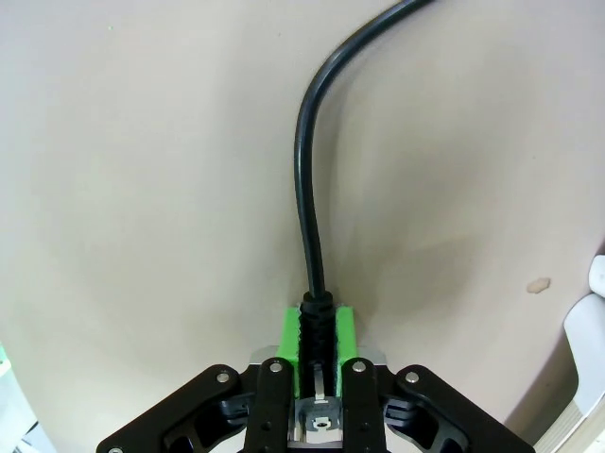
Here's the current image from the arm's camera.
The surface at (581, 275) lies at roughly 14.9 cm from the camera.
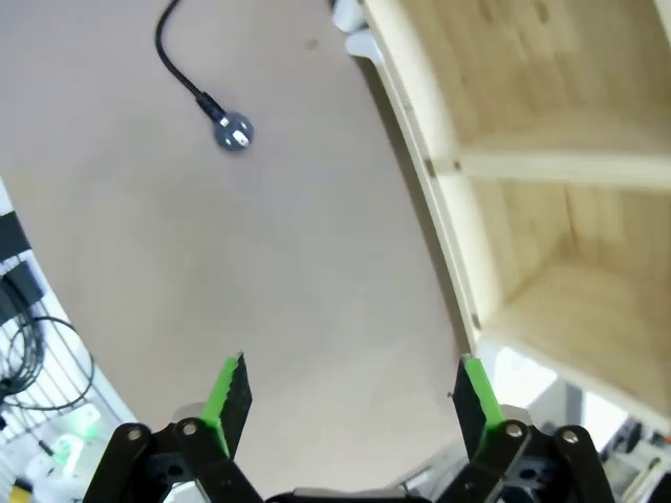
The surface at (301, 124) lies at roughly 37.7 cm from the camera.
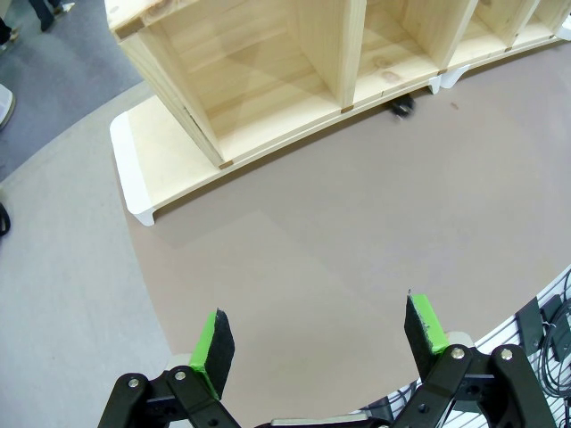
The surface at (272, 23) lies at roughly 45.0 cm from the camera.
